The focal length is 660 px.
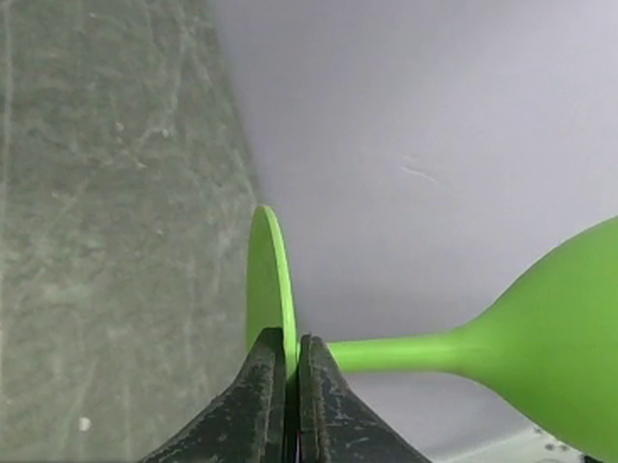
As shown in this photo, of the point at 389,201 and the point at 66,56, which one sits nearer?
the point at 66,56

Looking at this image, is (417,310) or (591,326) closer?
(591,326)

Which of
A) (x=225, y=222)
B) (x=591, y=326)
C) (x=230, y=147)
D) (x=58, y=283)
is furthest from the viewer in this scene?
(x=230, y=147)

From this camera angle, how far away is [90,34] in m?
0.64

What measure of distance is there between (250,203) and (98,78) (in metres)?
0.28

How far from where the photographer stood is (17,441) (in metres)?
0.42

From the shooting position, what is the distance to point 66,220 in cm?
53.1

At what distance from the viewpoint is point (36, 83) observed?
547mm

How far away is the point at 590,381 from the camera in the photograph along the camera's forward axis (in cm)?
15.5

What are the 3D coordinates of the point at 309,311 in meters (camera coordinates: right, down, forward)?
(0.001, 0.113, 0.923)

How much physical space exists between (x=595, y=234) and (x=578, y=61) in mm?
686

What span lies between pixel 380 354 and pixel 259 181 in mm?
740

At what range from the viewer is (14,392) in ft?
1.43

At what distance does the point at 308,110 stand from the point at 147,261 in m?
0.38

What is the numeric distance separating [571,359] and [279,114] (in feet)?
2.61

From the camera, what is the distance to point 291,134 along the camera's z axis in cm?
91.7

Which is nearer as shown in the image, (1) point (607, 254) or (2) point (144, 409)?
(1) point (607, 254)

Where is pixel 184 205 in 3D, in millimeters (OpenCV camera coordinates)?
(-132, -27, 704)

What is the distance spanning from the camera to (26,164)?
50.9cm

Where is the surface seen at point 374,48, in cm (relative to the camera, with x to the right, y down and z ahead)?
(8.4, -23.7, 87.0)

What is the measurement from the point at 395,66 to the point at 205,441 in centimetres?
82.1

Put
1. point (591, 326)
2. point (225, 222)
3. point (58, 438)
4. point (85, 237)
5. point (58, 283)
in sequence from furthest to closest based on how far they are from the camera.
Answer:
point (225, 222)
point (85, 237)
point (58, 283)
point (58, 438)
point (591, 326)

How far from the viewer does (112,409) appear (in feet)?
1.68
